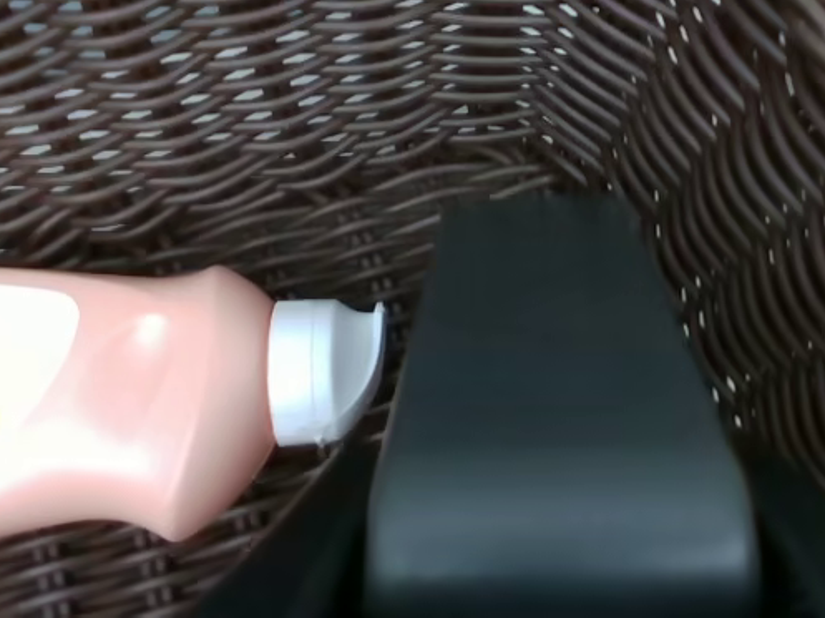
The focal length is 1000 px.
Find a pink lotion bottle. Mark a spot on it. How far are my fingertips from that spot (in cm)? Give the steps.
Where the fingertips would meet: pixel (552, 470), depth ≈ 12.4 cm
Pink lotion bottle: pixel (141, 394), depth ≈ 17.6 cm
Forward = object depth − fingertip depth = 17.6 − 12.4 = 5.2 cm
Right of the fingertips ≈ -7.0 cm
Down from the fingertips ≈ -0.1 cm
Distance = √(forward² + right² + down²) = √(5.2² + (-7.0)² + (-0.1)²) = 8.7 cm
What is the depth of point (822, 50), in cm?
15.6
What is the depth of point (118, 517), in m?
0.18
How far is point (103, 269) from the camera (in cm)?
21.4
